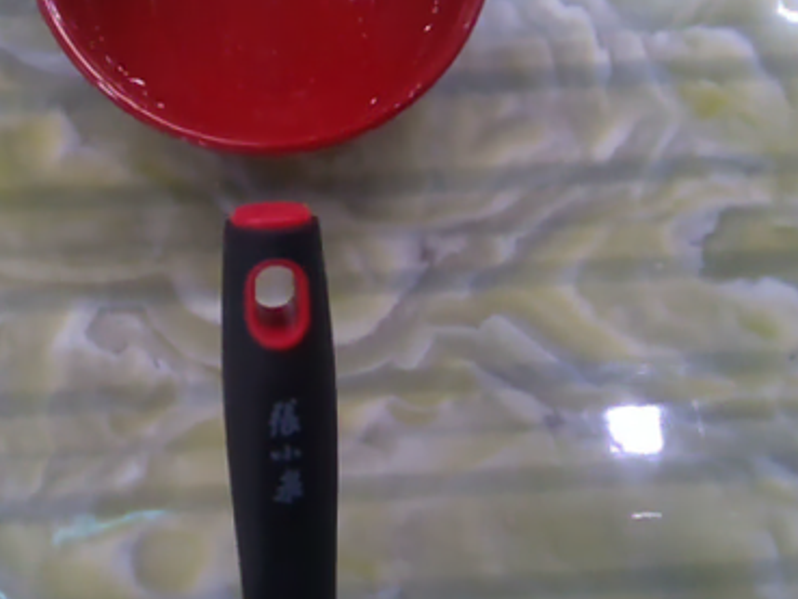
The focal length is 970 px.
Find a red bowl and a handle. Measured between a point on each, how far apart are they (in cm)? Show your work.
Red bowl: at (262, 61), depth ≈ 38.2 cm
Handle: at (275, 556), depth ≈ 14.6 cm
Offset across the image ≈ 14.5 cm
Depth offset = 38.2 - 14.6 = 23.6 cm
Straight-line distance = √(offset across the image² + depth offset²) = √(14.5² + 23.6²) = 27.7 cm
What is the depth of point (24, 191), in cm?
38.0
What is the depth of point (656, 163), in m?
0.393
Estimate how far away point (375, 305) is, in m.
0.381
